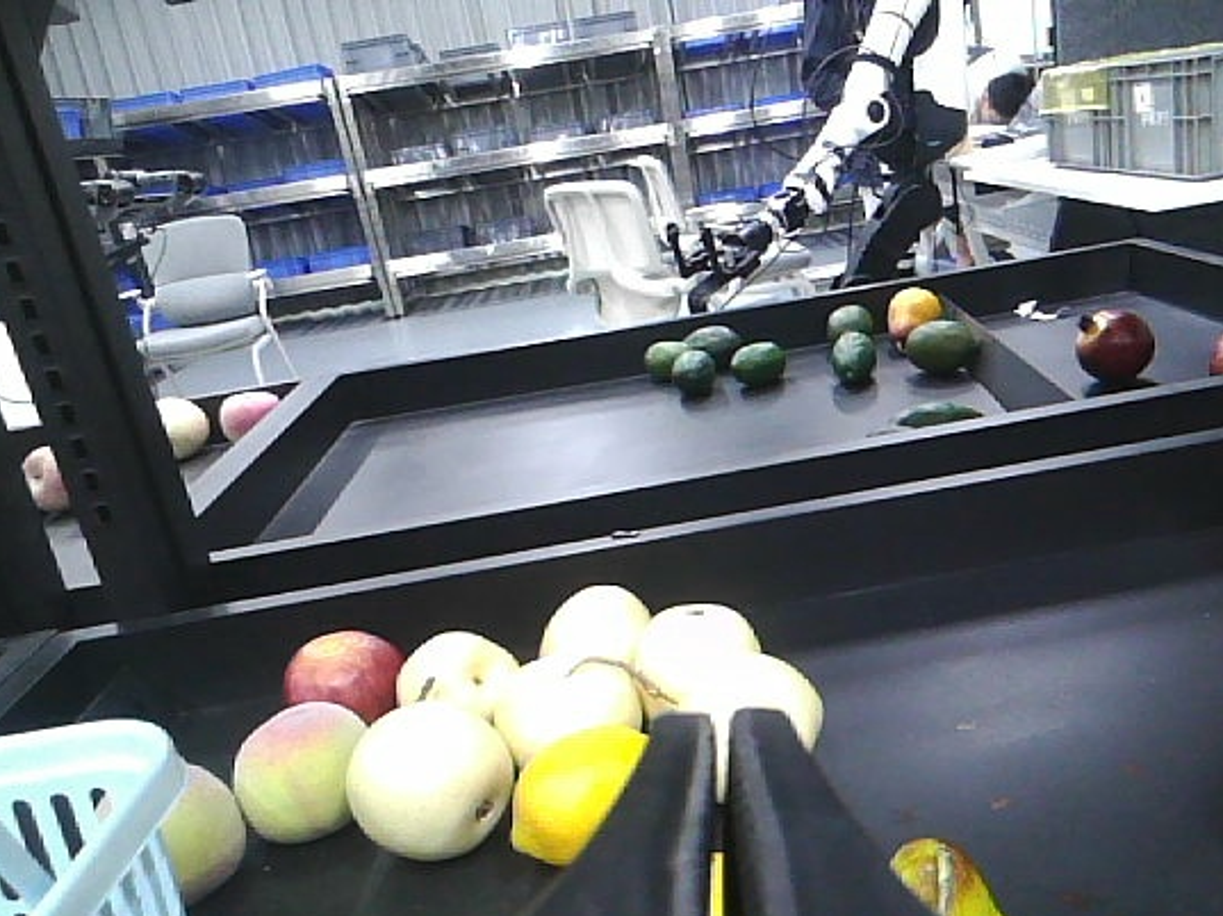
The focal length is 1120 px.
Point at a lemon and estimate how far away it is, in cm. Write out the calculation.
Location: (568, 787)
Edge pixels: (525, 853), (606, 726)
Size in pixels = √((606 - 525)² + (853 - 726)²) = 151 px
True size ≈ 7.5 cm
Depth = focal length × true size / size in pixels = 1120 × 7.5 / 151 = 55.6 cm
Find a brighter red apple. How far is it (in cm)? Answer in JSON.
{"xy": [345, 666], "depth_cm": 72.6}
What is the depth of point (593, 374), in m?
1.620
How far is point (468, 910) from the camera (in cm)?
57.7
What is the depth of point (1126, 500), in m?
0.853
